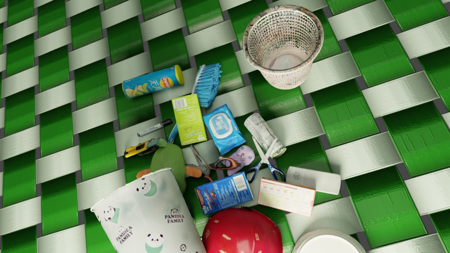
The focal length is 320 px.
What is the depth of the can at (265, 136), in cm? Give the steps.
Opposite edges: (248, 116), (280, 155)
Real size across the view ≈ 15.5 cm
Size in the image = √((280 − 248)² + (155 − 116)²) = 50 px
Depth = focal length × real size / size in the image = 320 × 15.5 / 50 = 99.2 cm
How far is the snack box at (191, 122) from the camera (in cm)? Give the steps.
Opposite edges: (183, 95), (194, 143)
Real size across the view ≈ 15.9 cm
Size in the image = √((194 − 183)² + (143 − 95)²) = 49 px
Depth = focal length × real size / size in the image = 320 × 15.9 / 49 = 103.8 cm
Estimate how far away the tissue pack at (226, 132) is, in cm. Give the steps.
Opposite edges: (213, 110), (233, 148)
Real size across the view ≈ 13.9 cm
Size in the image = √((233 − 213)² + (148 − 110)²) = 43 px
Depth = focal length × real size / size in the image = 320 × 13.9 / 43 = 103.4 cm
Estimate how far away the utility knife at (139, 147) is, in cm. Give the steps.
Opposite edges: (123, 153), (159, 141)
Real size across the view ≈ 12.1 cm
Size in the image = √((159 − 123)² + (153 − 141)²) = 38 px
Depth = focal length × real size / size in the image = 320 × 12.1 / 38 = 101.9 cm
